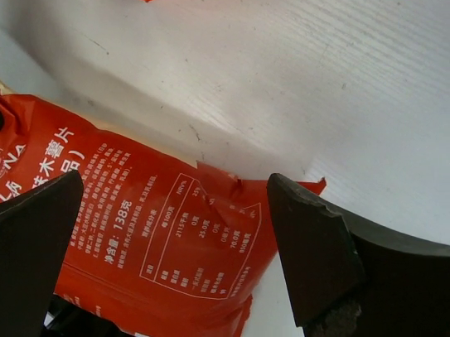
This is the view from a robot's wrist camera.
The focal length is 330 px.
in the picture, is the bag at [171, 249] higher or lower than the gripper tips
lower

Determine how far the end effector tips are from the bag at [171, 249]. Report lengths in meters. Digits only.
0.055

